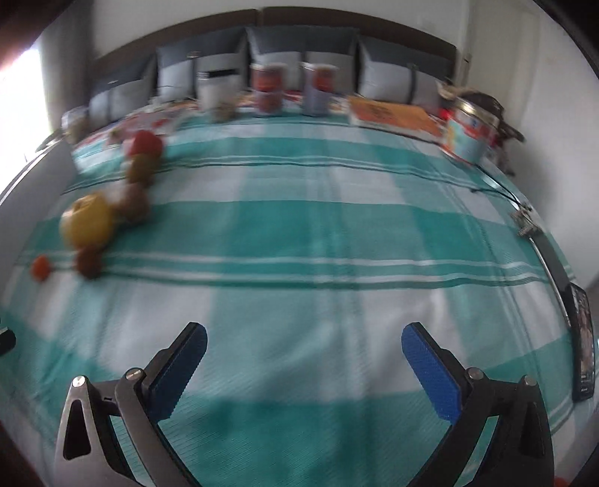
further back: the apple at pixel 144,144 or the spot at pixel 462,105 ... spot at pixel 462,105
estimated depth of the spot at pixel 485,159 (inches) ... 14
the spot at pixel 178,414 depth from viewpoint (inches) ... 4
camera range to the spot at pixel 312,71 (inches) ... 13
